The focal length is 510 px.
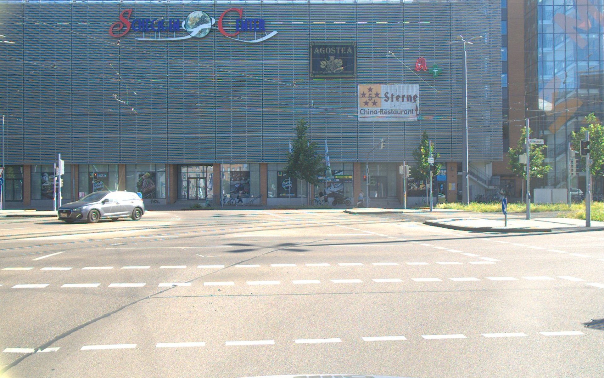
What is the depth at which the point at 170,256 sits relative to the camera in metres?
11.0

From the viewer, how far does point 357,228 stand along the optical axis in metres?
18.2

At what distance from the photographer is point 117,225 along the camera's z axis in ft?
71.9

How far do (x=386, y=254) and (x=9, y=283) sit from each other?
7408mm

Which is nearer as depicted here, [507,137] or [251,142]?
[251,142]

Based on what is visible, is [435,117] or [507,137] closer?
[435,117]

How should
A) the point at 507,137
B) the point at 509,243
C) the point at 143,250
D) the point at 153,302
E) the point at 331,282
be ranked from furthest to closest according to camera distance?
the point at 507,137 > the point at 509,243 > the point at 143,250 > the point at 331,282 > the point at 153,302

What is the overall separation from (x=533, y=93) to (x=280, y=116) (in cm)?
3235

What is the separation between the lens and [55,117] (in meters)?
57.0

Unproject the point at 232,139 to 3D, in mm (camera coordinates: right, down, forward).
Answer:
(-8417, -5018, 57479)

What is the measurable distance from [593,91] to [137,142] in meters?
54.0

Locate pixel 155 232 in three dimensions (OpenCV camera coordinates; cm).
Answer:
(-522, 152, 1750)

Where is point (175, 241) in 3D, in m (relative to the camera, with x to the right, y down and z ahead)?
(-3.68, 1.47, 14.22)

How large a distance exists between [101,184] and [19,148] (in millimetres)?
9939

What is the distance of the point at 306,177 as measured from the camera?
4961 cm

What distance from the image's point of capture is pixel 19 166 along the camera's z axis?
196 ft

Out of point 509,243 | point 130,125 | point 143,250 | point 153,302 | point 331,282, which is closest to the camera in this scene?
point 153,302

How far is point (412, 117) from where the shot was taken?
57675 mm

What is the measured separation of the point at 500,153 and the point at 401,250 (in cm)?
5639

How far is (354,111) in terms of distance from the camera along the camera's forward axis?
5769 cm

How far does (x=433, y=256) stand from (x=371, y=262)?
1.82 metres

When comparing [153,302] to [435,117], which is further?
[435,117]

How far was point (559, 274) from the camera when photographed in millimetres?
9154
